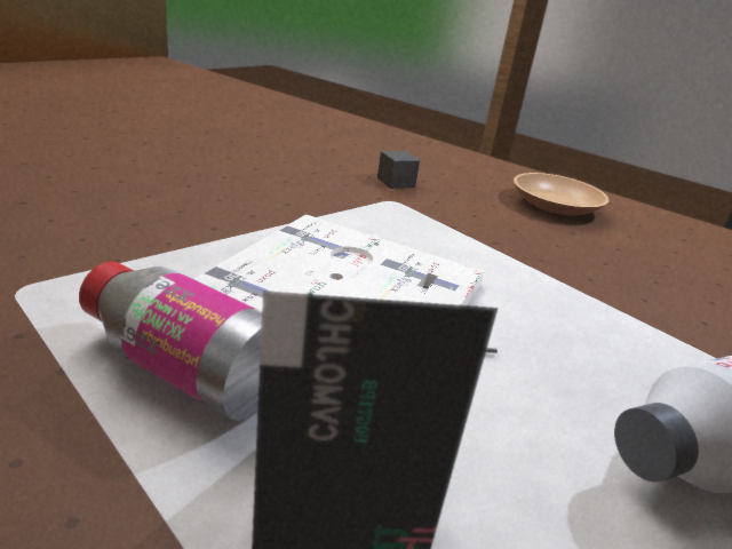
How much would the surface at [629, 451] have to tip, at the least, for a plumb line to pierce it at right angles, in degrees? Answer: 90 deg
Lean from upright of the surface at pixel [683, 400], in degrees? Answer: 56 deg
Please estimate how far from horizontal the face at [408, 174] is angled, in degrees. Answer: 90 deg
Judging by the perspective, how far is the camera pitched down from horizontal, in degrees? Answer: 28 deg
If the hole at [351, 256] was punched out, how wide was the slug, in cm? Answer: 3.0cm
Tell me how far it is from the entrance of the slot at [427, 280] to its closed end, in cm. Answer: 0.9cm
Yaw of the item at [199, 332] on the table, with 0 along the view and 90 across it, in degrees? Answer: 63 deg
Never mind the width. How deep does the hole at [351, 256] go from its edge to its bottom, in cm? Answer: 0.4cm
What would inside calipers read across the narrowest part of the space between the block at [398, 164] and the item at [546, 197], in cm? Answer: 9.4cm
